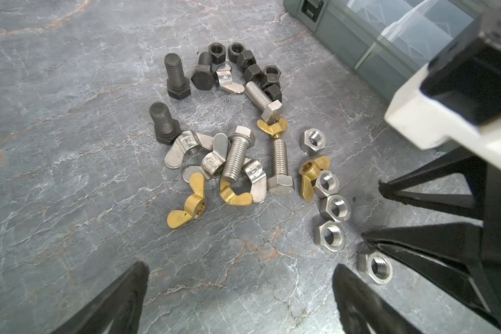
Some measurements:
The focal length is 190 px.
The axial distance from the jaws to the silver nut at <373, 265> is 5.1 centimeters.
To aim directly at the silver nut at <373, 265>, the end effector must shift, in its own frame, down.
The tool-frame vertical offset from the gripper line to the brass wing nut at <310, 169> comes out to 0.3 centimeters up.
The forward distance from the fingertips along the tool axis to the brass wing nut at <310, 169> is 9.6 centimeters.
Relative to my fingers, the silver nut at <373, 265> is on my right.
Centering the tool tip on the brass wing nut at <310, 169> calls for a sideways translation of 7.0 centimeters right.
